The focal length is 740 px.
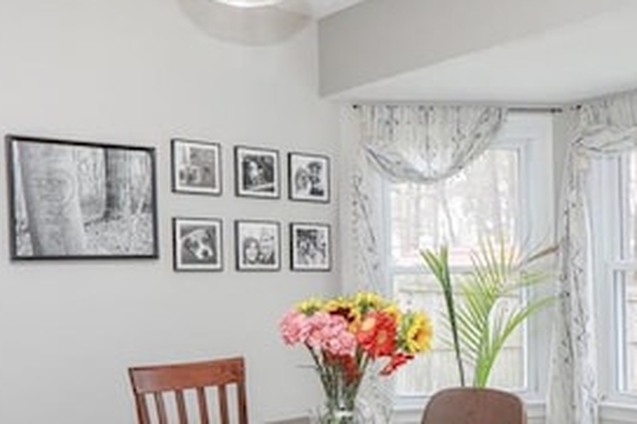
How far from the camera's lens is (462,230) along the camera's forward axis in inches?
159

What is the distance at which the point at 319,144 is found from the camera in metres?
3.79

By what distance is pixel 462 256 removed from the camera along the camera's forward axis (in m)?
3.99

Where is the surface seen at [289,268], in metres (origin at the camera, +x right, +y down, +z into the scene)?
(-0.14, 0.28, 3.60)

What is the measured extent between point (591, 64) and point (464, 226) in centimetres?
116

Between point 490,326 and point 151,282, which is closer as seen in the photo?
point 151,282

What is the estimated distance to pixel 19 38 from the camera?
2.91 meters

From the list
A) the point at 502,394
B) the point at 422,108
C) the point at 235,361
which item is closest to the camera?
the point at 502,394

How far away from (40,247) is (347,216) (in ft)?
5.02

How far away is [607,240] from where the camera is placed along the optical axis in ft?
12.6

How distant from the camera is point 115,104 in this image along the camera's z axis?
313 cm

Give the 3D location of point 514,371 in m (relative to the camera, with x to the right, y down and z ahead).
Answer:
(1.09, 0.89, 3.99)

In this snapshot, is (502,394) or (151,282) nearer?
(502,394)

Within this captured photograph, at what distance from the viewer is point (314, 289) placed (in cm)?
369

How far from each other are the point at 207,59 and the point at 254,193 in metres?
0.63

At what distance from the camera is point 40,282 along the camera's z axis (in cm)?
286

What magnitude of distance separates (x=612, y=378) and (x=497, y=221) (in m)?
1.03

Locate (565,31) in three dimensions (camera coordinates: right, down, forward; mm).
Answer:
(921, -660, 2794)

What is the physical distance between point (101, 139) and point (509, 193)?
2197mm

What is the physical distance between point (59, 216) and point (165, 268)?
50 cm

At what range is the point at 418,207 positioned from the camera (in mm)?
4040

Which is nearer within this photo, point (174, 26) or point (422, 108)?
point (174, 26)

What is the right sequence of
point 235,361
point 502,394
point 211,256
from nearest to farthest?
point 502,394 < point 235,361 < point 211,256
